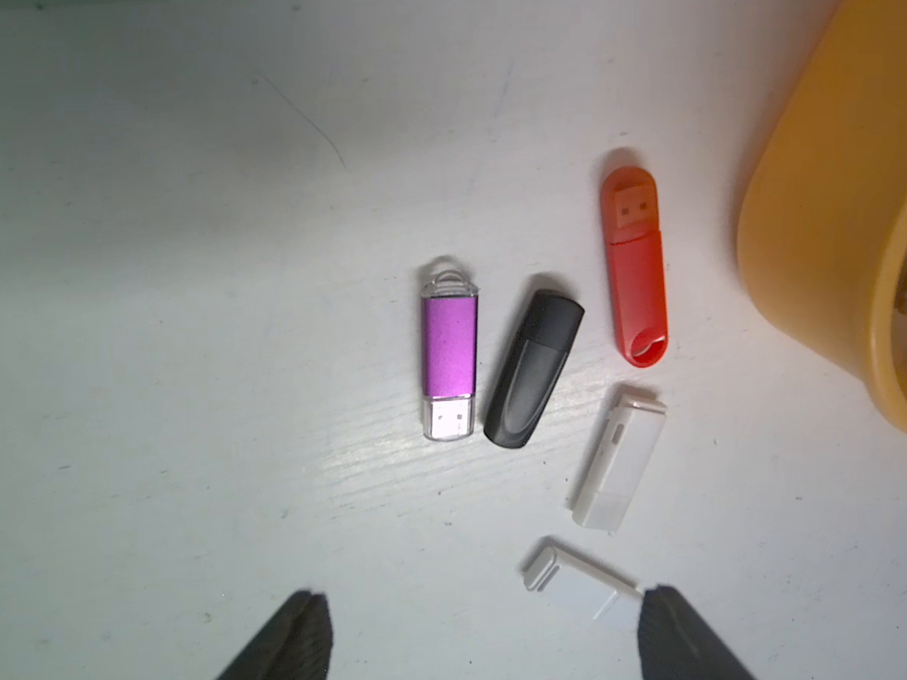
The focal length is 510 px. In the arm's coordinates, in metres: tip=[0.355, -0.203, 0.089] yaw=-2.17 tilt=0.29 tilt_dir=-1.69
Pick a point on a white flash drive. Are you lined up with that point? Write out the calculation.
White flash drive: pixel (635, 418)
Going straight down, the gripper lands at: (434, 416)
Gap right in the picture ≈ 0.072 m
Gap up in the picture ≈ -0.010 m
Picture right, in the arm's axes = (cos(yaw), sin(yaw)) = (cos(-2.17), sin(-2.17)) = (-0.564, -0.826)
Picture up, in the arm's axes = (-sin(yaw), cos(yaw)) = (0.826, -0.564)
Move = gap right · picture right + gap up · picture up = 0.072 · (-0.564, -0.826) + (-0.010) · (0.826, -0.564) = (-0.049, -0.054) m
Target = tip + move = (0.355, -0.203) + (-0.049, -0.054) = (0.306, -0.257) m
Length of the move = √((-0.049)² + (-0.054)²) = 0.073 m
Lined up (within 0.02 m)? 0.073 ≥ 0.02, so no
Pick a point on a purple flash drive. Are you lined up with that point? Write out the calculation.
Purple flash drive: pixel (449, 297)
Going straight down, the gripper lands at: (434, 416)
Gap right in the picture ≈ 0.006 m
Gap up in the picture ≈ 0.037 m
Picture right, in the arm's axes = (cos(yaw), sin(yaw)) = (cos(-2.17), sin(-2.17)) = (-0.564, -0.826)
Picture up, in the arm's axes = (-sin(yaw), cos(yaw)) = (0.826, -0.564)
Move = gap right · picture right + gap up · picture up = 0.006 · (-0.564, -0.826) + 0.037 · (0.826, -0.564) = (0.027, -0.026) m
Target = tip + move = (0.355, -0.203) + (0.027, -0.026) = (0.382, -0.229) m
Length of the move = √(0.027² + (-0.026)²) = 0.037 m
Lined up (within 0.02 m)? 0.037 ≥ 0.02, so no
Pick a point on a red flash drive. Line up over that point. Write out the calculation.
Red flash drive: pixel (629, 190)
Going straight down, the gripper lands at: (434, 416)
Gap right in the picture ≈ 0.062 m
Gap up in the picture ≈ 0.065 m
Picture right, in the arm's axes = (cos(yaw), sin(yaw)) = (cos(-2.17), sin(-2.17)) = (-0.564, -0.826)
Picture up, in the arm's axes = (-sin(yaw), cos(yaw)) = (0.826, -0.564)
Move = gap right · picture right + gap up · picture up = 0.062 · (-0.564, -0.826) + 0.065 · (0.826, -0.564) = (0.019, -0.088) m
Target = tip + move = (0.355, -0.203) + (0.019, -0.088) = (0.374, -0.291) m
Length of the move = √(0.019² + (-0.088)²) = 0.090 m
Already lined up (within 0.02 m)? 0.090 ≥ 0.02, so no
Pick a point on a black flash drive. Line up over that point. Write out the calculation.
Black flash drive: pixel (545, 337)
Going straight down, the gripper lands at: (434, 416)
Gap right in the picture ≈ 0.037 m
Gap up in the picture ≈ 0.023 m
Picture right, in the arm's axes = (cos(yaw), sin(yaw)) = (cos(-2.17), sin(-2.17)) = (-0.564, -0.826)
Picture up, in the arm's axes = (-sin(yaw), cos(yaw)) = (0.826, -0.564)
Move = gap right · picture right + gap up · picture up = 0.037 · (-0.564, -0.826) + 0.023 · (0.826, -0.564) = (-0.002, -0.044) m
Target = tip + move = (0.355, -0.203) + (-0.002, -0.044) = (0.353, -0.247) m
Length of the move = √((-0.002)² + (-0.044)²) = 0.044 m
Already lined up (within 0.02 m)? 0.044 ≥ 0.02, so no
